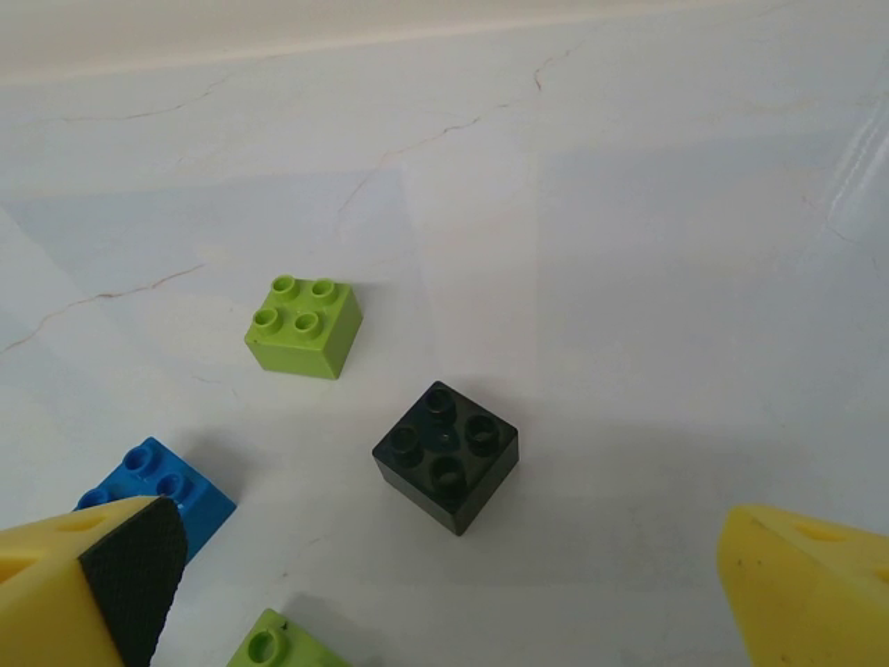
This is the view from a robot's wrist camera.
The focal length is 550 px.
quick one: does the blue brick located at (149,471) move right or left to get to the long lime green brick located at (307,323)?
Right
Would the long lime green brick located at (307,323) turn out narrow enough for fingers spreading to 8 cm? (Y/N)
Y
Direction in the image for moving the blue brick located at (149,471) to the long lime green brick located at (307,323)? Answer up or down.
Up
